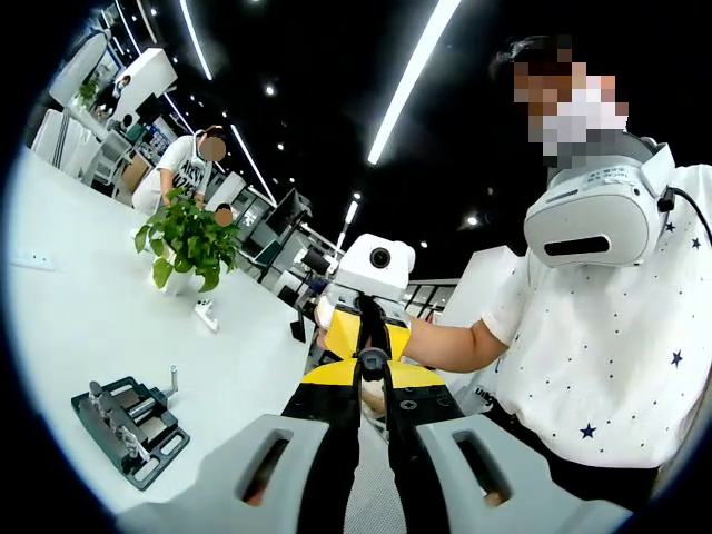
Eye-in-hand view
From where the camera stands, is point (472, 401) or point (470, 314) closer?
point (472, 401)
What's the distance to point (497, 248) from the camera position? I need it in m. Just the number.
2.77
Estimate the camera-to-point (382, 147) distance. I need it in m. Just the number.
2.22
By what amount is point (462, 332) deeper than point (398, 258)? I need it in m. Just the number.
0.13
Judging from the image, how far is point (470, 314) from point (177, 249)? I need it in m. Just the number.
2.66
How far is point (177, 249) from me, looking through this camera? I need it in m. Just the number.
0.49
